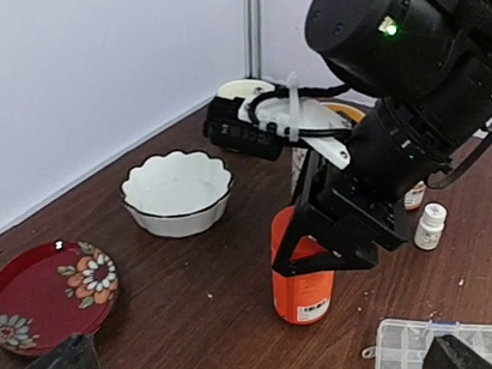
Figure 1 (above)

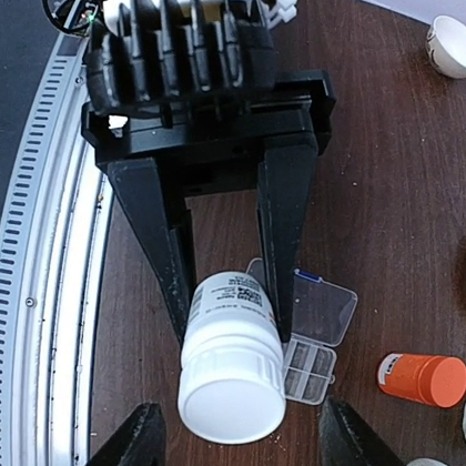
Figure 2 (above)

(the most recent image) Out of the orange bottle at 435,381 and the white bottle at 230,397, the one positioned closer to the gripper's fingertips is the white bottle.
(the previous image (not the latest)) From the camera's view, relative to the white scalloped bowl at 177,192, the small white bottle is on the right.
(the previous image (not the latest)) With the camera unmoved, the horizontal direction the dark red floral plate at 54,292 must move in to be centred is right.
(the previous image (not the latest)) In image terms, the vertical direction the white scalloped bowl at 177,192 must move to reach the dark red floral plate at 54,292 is down.
